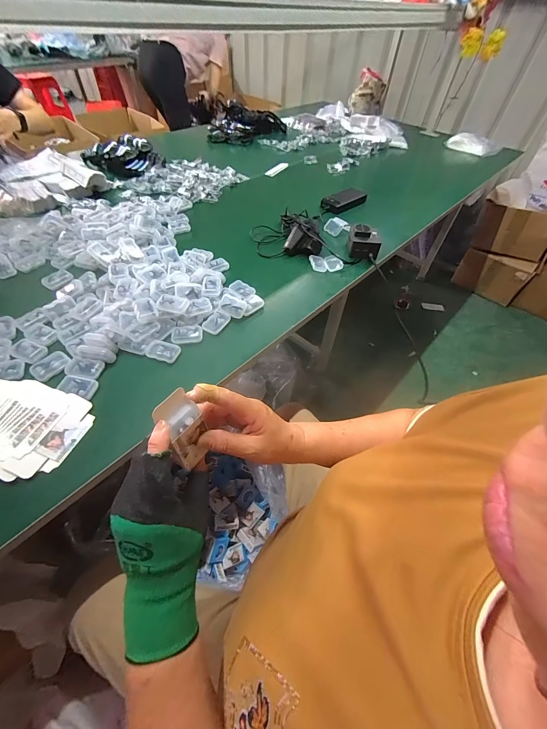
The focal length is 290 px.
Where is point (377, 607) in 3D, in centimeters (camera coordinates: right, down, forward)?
(6.2, 14.4, 17.2)

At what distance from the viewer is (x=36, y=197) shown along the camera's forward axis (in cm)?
78.9

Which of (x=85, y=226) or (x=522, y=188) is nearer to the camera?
(x=85, y=226)

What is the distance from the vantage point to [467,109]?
147.1cm

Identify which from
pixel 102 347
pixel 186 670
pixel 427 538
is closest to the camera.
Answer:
pixel 427 538

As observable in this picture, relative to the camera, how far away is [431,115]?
1498mm

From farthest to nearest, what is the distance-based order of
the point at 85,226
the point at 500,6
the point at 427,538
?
the point at 500,6
the point at 85,226
the point at 427,538

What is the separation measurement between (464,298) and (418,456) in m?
1.90

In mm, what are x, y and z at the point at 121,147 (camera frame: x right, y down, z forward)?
(-499, -714, 953)

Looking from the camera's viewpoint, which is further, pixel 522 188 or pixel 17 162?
pixel 522 188

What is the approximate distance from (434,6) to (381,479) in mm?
1589

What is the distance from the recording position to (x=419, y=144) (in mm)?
1315

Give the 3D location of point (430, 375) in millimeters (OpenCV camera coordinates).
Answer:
(743, 52, 1372)

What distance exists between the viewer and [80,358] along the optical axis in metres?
0.49

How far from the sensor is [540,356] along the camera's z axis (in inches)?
59.12

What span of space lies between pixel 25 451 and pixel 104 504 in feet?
1.17

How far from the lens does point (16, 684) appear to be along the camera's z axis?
1.713 ft

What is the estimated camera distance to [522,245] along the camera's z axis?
1.54 metres

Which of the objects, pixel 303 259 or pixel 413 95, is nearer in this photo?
pixel 303 259

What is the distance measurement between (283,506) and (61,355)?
0.56m

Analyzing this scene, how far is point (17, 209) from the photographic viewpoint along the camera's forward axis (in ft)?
2.51

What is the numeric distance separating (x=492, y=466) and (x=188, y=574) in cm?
27.3

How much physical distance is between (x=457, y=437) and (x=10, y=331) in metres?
0.70
